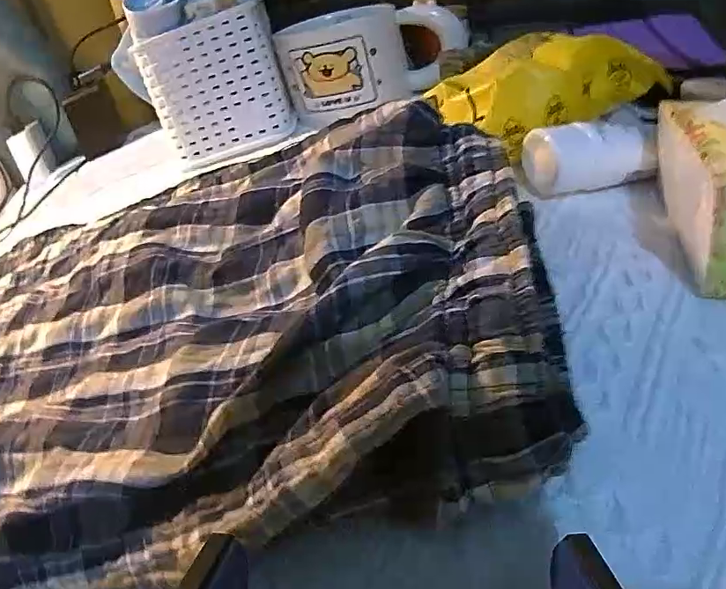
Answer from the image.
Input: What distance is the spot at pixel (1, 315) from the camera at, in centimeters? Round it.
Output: Around 26 cm.
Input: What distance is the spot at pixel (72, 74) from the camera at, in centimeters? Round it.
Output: Roughly 42 cm.
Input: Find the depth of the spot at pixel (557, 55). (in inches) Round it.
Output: Somewhere near 10 in.
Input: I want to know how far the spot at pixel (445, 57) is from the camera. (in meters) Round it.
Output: Approximately 0.34 m.
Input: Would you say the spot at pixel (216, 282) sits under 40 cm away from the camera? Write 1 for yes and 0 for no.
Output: 1
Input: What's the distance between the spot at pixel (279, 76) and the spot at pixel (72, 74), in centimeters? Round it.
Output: Close to 20 cm.
